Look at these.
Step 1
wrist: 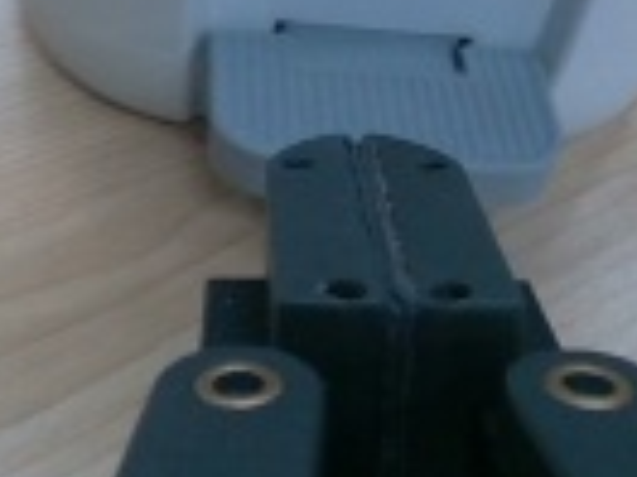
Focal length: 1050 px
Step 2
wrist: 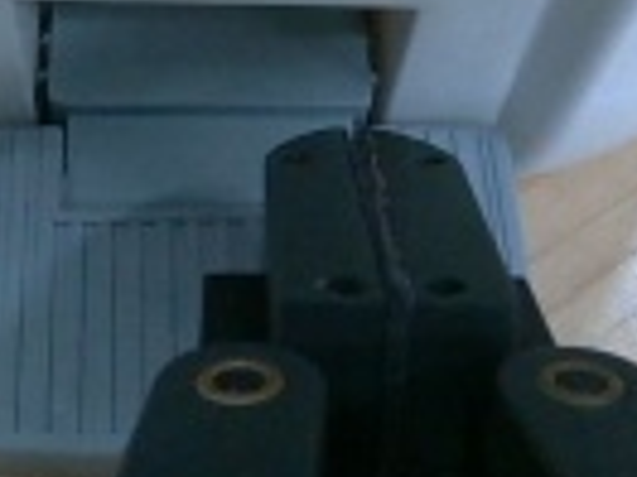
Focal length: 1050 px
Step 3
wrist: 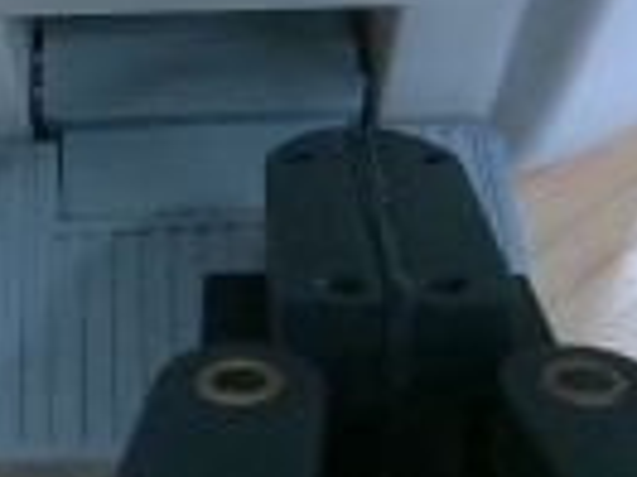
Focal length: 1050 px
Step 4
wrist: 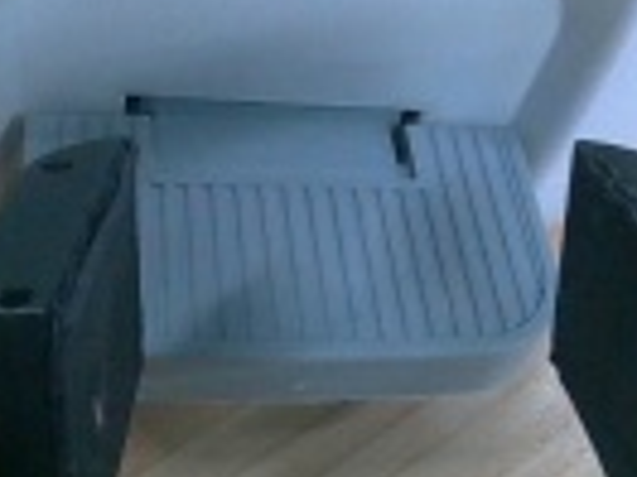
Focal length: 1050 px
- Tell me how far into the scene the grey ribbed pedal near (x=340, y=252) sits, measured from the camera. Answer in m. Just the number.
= 0.132
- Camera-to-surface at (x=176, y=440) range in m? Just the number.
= 0.145
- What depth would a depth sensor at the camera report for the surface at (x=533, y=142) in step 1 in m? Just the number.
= 0.201
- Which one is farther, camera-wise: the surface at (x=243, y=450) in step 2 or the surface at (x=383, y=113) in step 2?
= surface at (x=383, y=113) in step 2
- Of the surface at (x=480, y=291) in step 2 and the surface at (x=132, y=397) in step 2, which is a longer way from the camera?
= surface at (x=132, y=397) in step 2
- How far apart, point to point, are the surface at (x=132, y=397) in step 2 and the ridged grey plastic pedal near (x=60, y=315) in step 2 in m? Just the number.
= 0.013
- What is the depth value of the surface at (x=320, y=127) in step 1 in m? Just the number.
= 0.196
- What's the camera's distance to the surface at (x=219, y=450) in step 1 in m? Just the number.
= 0.068
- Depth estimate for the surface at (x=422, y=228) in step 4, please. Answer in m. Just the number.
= 0.137
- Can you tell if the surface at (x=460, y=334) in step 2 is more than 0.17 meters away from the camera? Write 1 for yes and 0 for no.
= 0
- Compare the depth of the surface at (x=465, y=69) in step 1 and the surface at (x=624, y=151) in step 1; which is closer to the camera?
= surface at (x=465, y=69) in step 1
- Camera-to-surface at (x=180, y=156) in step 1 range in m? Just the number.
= 0.227
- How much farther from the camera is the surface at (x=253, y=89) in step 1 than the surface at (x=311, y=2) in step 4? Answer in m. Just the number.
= 0.076
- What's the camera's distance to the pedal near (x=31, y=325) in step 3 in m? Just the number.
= 0.104
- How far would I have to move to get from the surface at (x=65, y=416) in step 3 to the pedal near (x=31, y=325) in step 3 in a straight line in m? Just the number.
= 0.014
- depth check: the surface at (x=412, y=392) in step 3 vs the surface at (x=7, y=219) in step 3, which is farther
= surface at (x=7, y=219) in step 3
